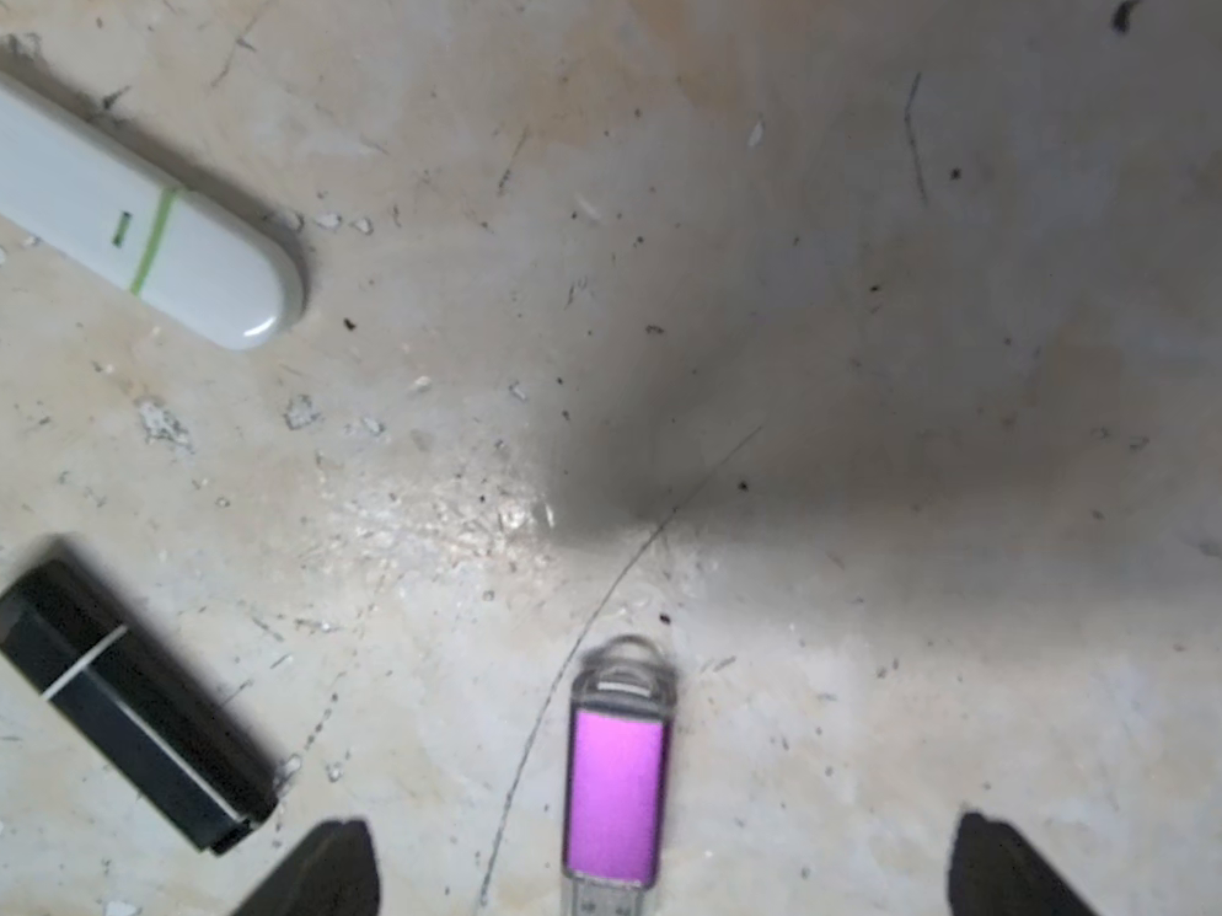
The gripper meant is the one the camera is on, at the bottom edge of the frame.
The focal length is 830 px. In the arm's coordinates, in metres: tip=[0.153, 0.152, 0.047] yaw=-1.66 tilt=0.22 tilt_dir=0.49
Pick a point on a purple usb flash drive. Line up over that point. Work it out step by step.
Purple usb flash drive: at (621, 700)
Where the gripper would land: (661, 658)
Offset right in the image ≈ -0.007 m
Offset up in the image ≈ -0.005 m
Image right, in the arm's axes = (cos(yaw), sin(yaw)) = (cos(-1.66), sin(-1.66)) = (-0.089, -0.996)
Image up, in the arm's axes = (-sin(yaw), cos(yaw)) = (0.996, -0.089)
Move = offset right × image right + offset up × image up = -0.007 × (-0.089, -0.996) + (-0.005) × (0.996, -0.089) = (-0.004, 0.007) m
New position = tip + move = (0.153, 0.152) + (-0.004, 0.007) = (0.149, 0.159) m
Distance to move = √((-0.004)² + 0.007²) = 0.008 m
Lined up to begin with (within 0.02 m)? 0.008 < 0.02, so yes
